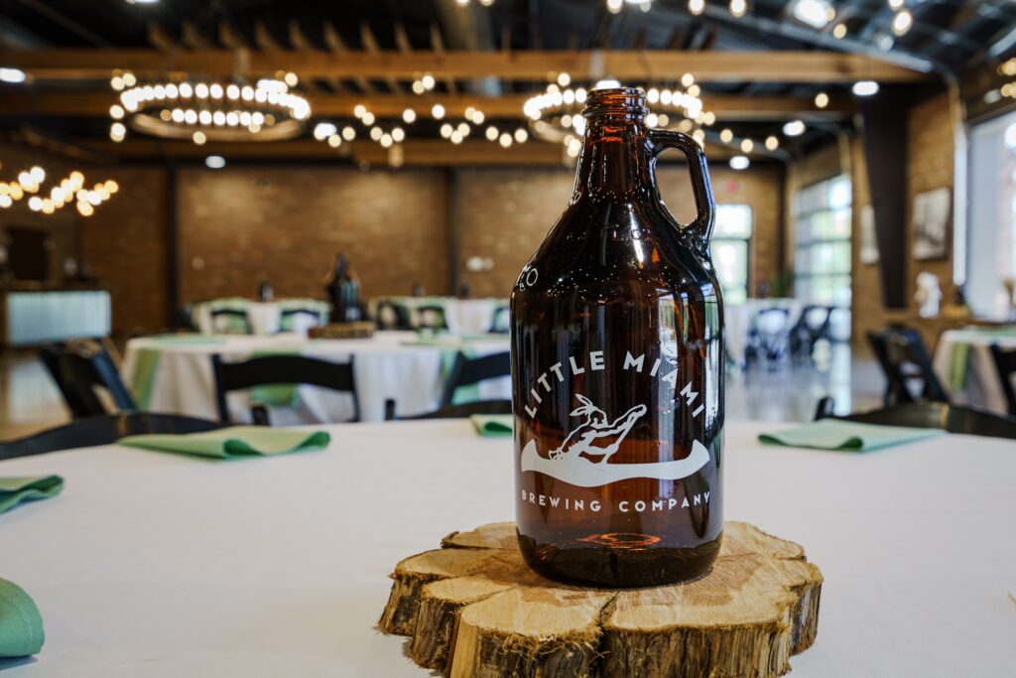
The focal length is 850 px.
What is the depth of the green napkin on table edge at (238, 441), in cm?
122.6
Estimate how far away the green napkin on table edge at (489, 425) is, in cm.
134.0
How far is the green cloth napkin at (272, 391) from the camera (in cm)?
311.5
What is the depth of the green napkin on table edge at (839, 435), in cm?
125.7
